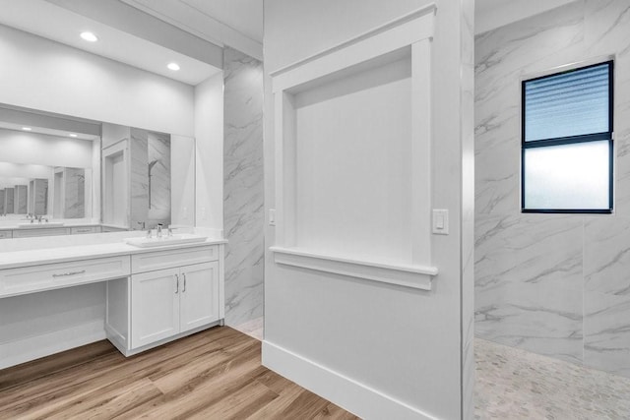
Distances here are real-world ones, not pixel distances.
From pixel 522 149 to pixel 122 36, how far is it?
352cm

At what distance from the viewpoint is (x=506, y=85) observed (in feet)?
8.92

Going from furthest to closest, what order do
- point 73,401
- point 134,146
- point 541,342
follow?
point 134,146 → point 541,342 → point 73,401

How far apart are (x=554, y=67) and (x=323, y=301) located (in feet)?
8.53

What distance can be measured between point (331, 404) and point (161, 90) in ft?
10.8

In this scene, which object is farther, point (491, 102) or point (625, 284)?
point (491, 102)

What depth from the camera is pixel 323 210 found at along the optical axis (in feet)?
7.14

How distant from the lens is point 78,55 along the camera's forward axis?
271 centimetres

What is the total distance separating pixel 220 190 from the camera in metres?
3.22

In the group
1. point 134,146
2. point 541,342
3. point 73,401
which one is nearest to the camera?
point 73,401

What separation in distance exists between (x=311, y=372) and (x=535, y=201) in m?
2.30

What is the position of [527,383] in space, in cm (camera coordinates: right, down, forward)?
(149, 122, 219)

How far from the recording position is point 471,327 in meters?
1.59

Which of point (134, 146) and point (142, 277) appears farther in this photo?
point (134, 146)

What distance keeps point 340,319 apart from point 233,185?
1908 millimetres

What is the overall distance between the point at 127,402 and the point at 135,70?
9.52ft

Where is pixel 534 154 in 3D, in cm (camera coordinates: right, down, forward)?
(188, -47, 266)

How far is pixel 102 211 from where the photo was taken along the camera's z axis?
114 inches

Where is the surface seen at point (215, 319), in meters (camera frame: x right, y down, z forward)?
(-1.02, 1.11, 3.16)

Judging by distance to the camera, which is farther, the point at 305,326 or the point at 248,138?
the point at 248,138

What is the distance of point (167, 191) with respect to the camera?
333 cm

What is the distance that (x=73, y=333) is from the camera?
2.72 meters

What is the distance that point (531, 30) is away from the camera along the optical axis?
2580mm
